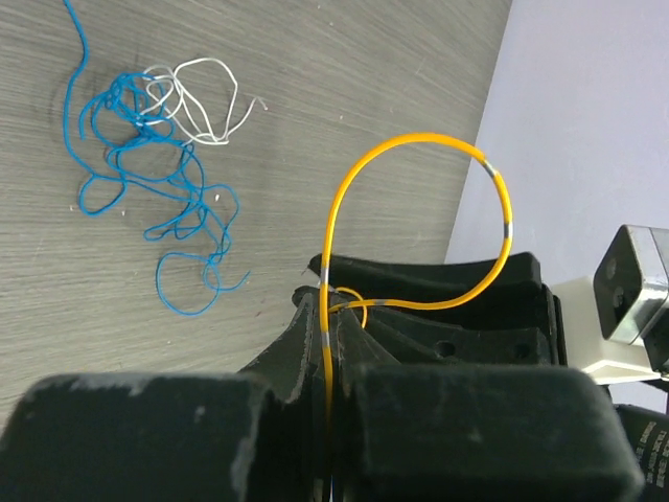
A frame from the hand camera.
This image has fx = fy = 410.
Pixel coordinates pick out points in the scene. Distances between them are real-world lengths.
Q: Estimate the distance that separates the point at (322, 33) and the point at (341, 19).
A: 3.1 cm
Q: Tell me which of the point at (268, 187) and the point at (135, 61) sits nearer to the lens.
A: It's the point at (135, 61).
Q: Work out how far the point at (268, 187) is from the point at (106, 282).
A: Approximately 16.5 cm.
Q: How far do you reckon the point at (135, 61) is from the point at (177, 414)?
A: ~31.0 cm
